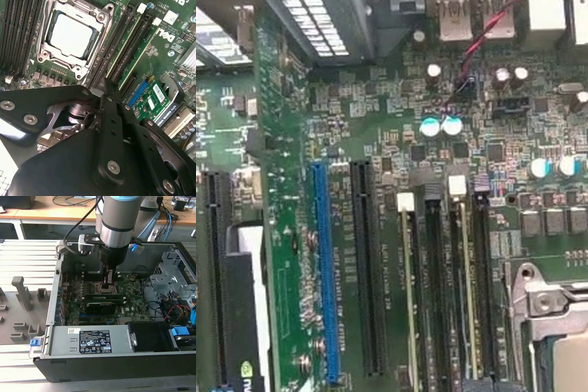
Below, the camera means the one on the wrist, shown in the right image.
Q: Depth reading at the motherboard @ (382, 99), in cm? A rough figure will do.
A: 23 cm
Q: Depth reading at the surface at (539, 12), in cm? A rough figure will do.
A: 20 cm
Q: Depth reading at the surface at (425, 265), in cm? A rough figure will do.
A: 23 cm
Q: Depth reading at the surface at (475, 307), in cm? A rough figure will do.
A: 22 cm
